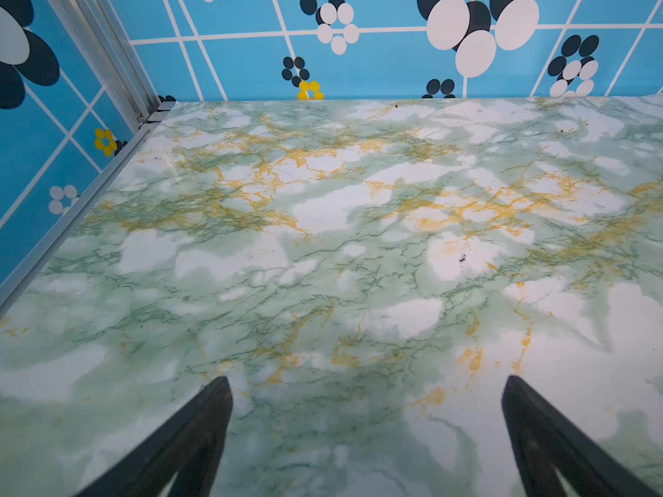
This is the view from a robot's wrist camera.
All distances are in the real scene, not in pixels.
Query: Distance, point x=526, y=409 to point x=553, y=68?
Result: A straight line from point x=526, y=409 to point x=553, y=68 would be 48.2 cm long.
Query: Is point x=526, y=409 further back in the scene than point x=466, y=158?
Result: no
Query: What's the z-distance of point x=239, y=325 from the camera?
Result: The range from the camera to point x=239, y=325 is 19.6 cm.
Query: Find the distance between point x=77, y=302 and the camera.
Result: The camera is separated from point x=77, y=302 by 21.8 cm.
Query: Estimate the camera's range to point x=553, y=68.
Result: Point x=553, y=68 lies at roughly 35.6 cm from the camera.
